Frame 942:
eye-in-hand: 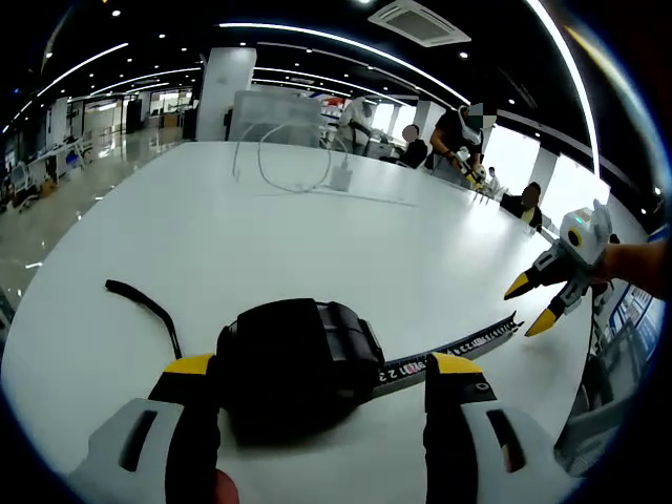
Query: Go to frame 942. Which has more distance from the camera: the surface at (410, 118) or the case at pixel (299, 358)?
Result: surface at (410, 118)
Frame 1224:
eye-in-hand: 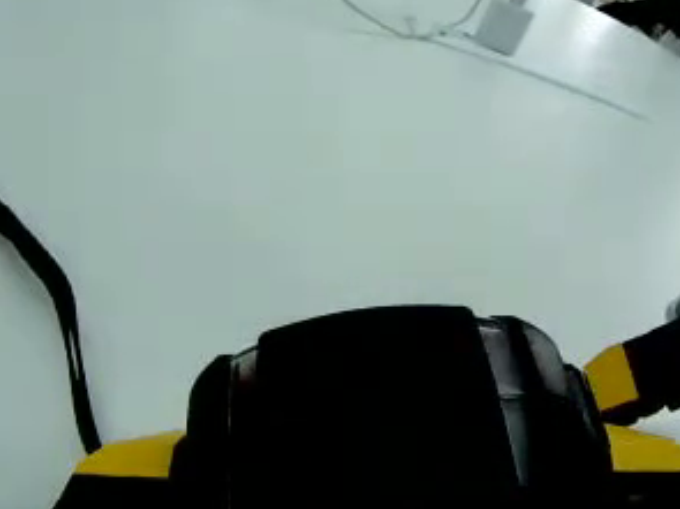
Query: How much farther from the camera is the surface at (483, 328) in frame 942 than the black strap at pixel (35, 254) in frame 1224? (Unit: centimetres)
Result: 7.8
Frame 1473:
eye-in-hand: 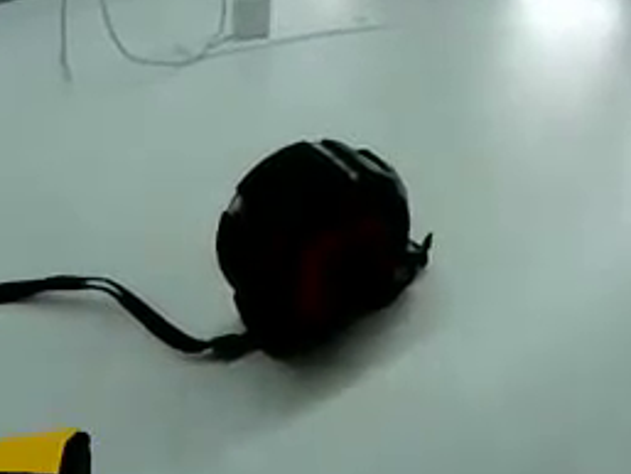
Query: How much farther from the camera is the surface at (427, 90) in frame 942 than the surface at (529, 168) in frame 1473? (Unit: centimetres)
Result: 347.0
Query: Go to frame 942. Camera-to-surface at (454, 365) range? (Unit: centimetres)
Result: 8.7
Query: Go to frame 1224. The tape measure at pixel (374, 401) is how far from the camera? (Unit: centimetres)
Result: 7.2
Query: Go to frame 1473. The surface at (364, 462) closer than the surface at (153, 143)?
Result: yes
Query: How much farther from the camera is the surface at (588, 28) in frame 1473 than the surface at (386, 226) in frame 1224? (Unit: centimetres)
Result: 55.9
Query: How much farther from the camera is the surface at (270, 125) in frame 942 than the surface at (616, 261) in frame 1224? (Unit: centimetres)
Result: 72.8
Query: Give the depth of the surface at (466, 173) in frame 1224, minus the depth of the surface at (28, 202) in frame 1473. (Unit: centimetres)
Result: -5.7
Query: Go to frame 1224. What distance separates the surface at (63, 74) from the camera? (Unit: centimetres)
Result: 23.8
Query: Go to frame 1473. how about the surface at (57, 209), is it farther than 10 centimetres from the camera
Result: yes
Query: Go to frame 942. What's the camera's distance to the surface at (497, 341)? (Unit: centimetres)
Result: 20.6
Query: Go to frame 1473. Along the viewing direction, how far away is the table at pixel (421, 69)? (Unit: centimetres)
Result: 54.5
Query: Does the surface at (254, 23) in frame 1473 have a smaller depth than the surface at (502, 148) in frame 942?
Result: yes
